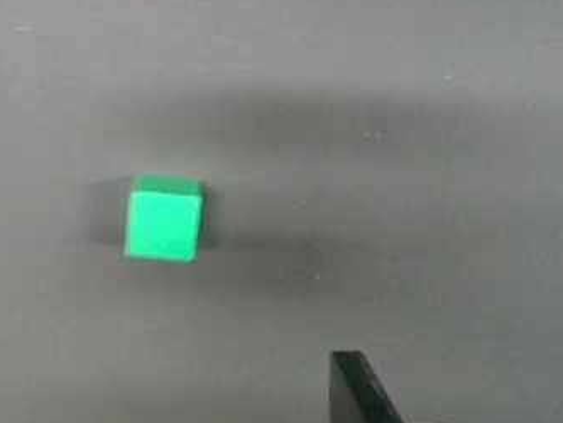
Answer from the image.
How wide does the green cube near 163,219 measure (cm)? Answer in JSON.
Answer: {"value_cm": 3.8}
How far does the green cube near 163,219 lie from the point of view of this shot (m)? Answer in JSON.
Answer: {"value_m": 0.342}
